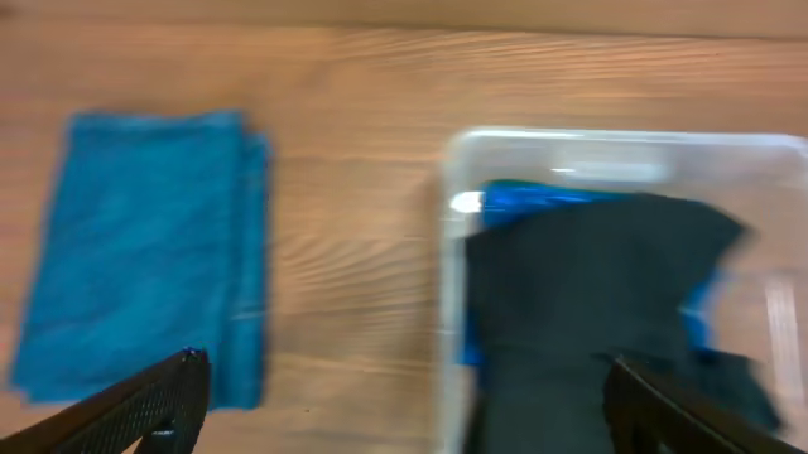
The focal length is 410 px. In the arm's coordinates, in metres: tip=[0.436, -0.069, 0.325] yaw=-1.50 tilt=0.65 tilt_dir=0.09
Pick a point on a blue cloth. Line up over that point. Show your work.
Blue cloth: at (147, 290)
Where the gripper would land: (407, 324)
Offset right in the image ≈ -0.248 m
Offset up in the image ≈ 0.029 m
Image right, in the arm's axes = (cos(yaw), sin(yaw)) = (cos(-1.50), sin(-1.50)) = (0.071, -0.997)
Image up, in the arm's axes = (-sin(yaw), cos(yaw)) = (0.997, 0.071)
Move = offset right · image right + offset up · image up = -0.248 · (0.071, -0.997) + 0.029 · (0.997, 0.071) = (0.011, 0.249) m
New position = tip + move = (0.436, -0.069) + (0.011, 0.249) = (0.447, 0.180) m
Distance to move = √(0.011² + 0.249²) = 0.249 m
Lined up already (within 0.02 m)? 0.249 ≥ 0.02, so no
